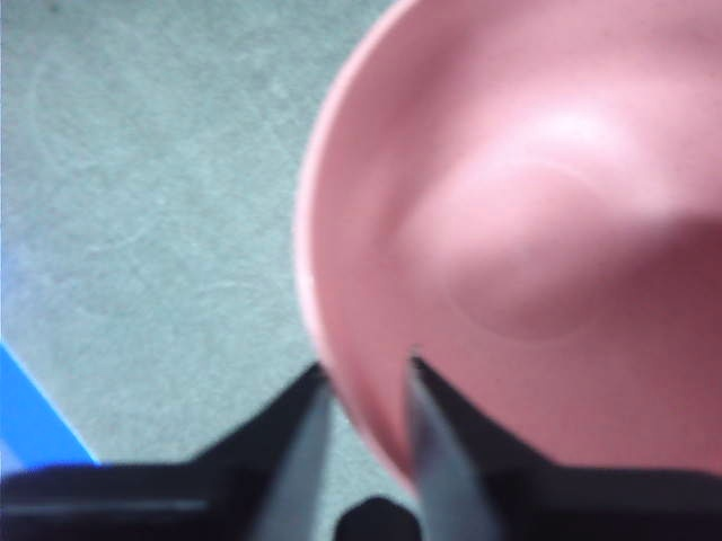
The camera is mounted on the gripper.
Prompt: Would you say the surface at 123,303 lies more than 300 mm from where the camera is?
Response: Nope.

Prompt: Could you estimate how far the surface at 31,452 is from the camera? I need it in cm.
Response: ~21.8 cm.

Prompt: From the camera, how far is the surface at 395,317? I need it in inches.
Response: ~6.5 in.

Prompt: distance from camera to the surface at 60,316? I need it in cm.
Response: ~21.0 cm.

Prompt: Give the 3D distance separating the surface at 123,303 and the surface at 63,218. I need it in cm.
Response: ~4.1 cm.

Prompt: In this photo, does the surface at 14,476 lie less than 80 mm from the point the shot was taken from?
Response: Yep.

